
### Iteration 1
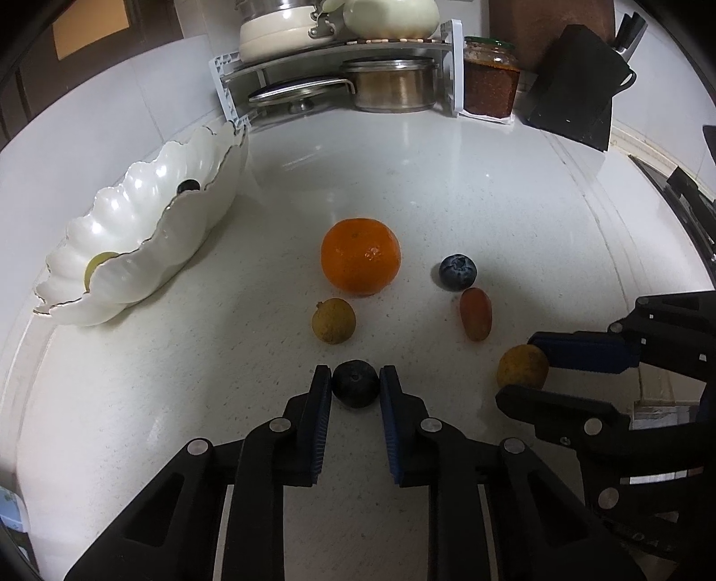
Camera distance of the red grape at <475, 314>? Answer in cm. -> 13.0
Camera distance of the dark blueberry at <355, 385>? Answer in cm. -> 11.6
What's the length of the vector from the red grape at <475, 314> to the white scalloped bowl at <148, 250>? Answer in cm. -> 19.5
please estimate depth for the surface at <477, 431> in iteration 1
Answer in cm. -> 10.9

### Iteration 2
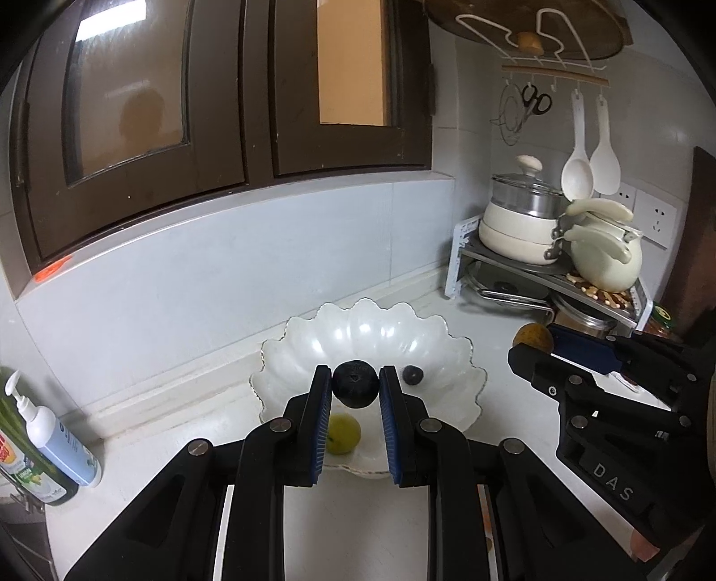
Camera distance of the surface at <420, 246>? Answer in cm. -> 53.1
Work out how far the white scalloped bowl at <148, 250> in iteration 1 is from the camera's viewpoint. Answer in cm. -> 13.6

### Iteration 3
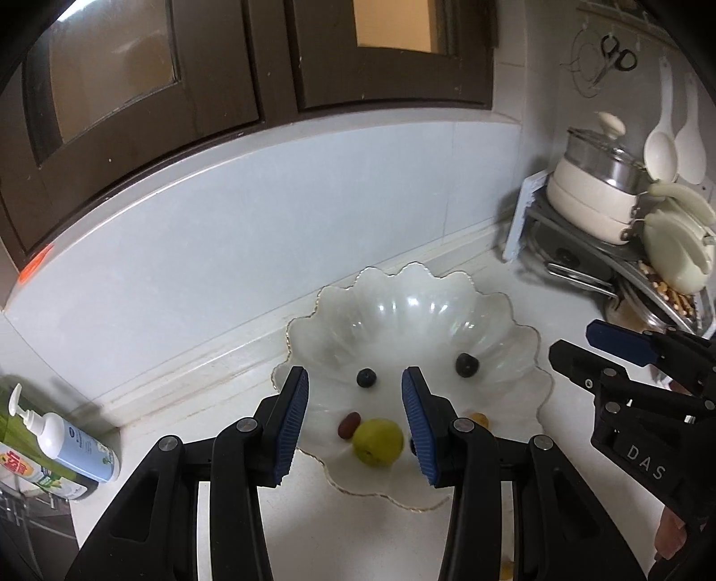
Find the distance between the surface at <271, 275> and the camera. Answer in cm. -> 29.3
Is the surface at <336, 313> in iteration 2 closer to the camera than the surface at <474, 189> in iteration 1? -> nope
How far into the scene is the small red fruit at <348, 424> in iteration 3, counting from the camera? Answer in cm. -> 25.9
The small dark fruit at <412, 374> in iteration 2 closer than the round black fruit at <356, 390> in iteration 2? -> nope
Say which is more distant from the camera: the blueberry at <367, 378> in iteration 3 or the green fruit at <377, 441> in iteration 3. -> blueberry
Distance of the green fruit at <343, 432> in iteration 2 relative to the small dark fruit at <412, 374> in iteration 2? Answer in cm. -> 13.7
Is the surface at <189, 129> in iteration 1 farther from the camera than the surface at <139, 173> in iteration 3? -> yep
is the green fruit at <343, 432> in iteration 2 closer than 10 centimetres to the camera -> nope
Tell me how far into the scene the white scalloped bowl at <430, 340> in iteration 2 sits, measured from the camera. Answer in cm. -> 39.4
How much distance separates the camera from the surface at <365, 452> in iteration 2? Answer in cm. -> 27.6
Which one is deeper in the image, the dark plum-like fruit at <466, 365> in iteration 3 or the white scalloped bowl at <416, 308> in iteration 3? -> white scalloped bowl
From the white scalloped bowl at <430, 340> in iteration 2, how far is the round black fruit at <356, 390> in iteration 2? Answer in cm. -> 30.1
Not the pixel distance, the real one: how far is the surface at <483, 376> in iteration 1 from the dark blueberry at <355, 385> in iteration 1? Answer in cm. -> 6.5
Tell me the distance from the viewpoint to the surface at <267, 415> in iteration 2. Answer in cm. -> 27.2
